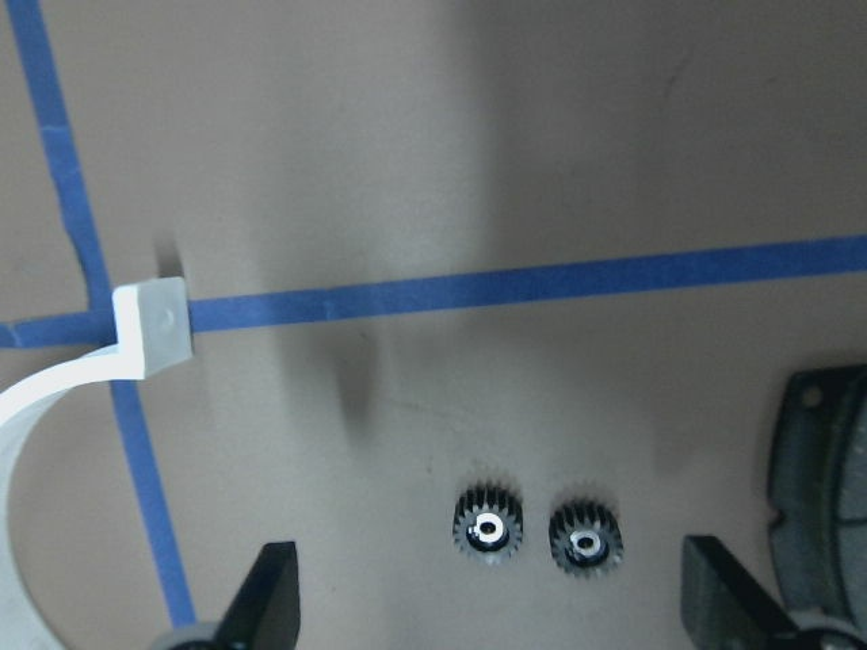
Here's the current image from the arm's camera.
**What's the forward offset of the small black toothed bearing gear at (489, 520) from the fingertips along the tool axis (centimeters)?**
That'd be 4.7 centimeters.

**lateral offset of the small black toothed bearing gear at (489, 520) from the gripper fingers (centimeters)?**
0.5 centimeters to the right to line up with the small black toothed bearing gear at (489, 520).

